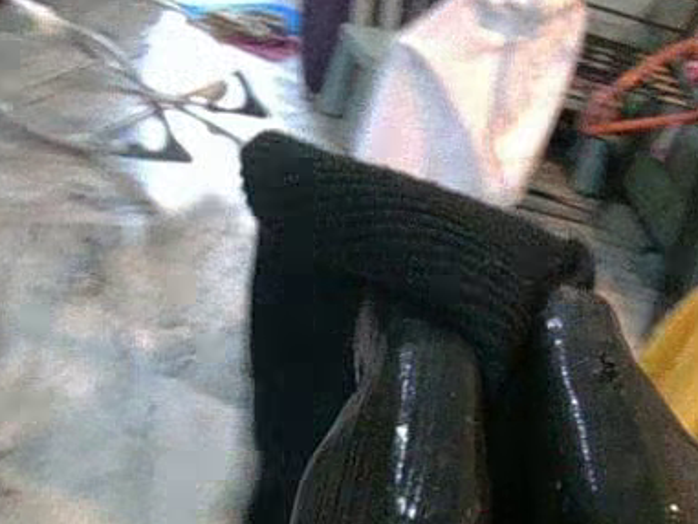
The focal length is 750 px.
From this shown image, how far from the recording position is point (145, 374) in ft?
3.774

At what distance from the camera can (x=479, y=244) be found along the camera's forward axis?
0.083m

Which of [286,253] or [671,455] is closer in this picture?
[671,455]

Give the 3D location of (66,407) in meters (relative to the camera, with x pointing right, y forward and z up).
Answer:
(-0.384, 1.071, -0.201)

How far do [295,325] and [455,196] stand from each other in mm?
30

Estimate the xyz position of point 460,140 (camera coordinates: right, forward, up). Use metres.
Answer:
(0.107, 0.707, 0.115)

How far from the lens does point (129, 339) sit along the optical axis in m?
1.208

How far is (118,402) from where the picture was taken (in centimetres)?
109.5

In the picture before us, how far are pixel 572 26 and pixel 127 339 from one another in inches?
32.07

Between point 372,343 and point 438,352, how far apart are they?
10 mm

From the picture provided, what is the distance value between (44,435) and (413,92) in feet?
2.303

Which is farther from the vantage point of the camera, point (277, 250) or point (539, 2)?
point (539, 2)

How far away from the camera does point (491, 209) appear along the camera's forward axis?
87 millimetres

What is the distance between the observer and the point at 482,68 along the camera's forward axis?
68.2 centimetres

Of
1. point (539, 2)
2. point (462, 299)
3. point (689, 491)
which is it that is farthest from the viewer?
point (539, 2)

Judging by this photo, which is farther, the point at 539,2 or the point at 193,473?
the point at 193,473

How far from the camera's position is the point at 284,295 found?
0.101m

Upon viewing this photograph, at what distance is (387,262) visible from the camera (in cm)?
8.5

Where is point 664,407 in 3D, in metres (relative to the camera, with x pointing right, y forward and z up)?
(0.030, 0.067, -0.014)

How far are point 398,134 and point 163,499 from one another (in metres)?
0.586

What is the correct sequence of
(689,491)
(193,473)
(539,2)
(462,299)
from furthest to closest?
1. (193,473)
2. (539,2)
3. (462,299)
4. (689,491)

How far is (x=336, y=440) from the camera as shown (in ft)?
0.221
